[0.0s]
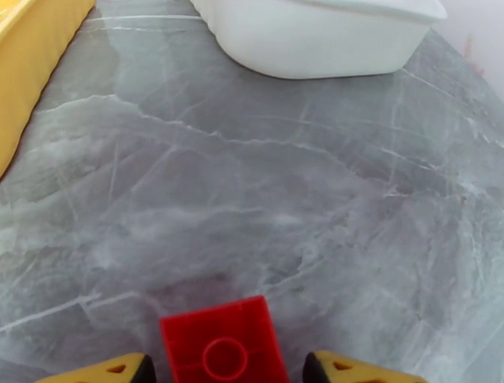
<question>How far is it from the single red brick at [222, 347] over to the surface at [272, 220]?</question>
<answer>0.058 meters</answer>
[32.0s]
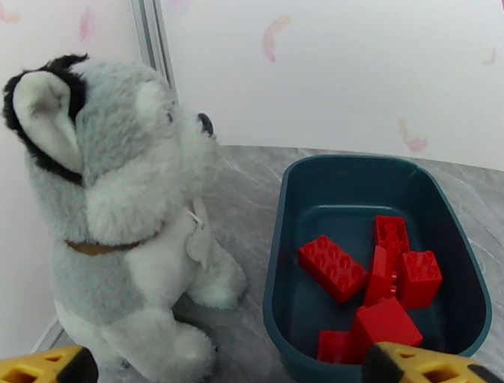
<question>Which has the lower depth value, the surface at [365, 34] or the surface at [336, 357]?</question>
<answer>the surface at [336, 357]</answer>
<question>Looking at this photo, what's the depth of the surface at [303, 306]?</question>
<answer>0.251 meters</answer>
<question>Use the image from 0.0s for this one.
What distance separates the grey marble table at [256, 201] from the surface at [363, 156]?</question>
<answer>0.063 meters</answer>
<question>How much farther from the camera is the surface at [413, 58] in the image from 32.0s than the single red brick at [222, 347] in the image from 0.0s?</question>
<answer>0.301 meters</answer>
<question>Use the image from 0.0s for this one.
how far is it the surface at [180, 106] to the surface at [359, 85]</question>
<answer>0.111 meters</answer>
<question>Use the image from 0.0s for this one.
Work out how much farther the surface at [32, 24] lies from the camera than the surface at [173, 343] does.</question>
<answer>0.022 meters</answer>
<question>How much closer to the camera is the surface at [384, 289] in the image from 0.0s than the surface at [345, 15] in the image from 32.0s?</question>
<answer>0.262 meters</answer>
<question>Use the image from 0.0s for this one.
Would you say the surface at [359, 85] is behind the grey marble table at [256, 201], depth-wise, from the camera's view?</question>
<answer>yes</answer>
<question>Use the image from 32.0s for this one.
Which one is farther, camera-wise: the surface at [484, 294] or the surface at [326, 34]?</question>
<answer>the surface at [326, 34]</answer>
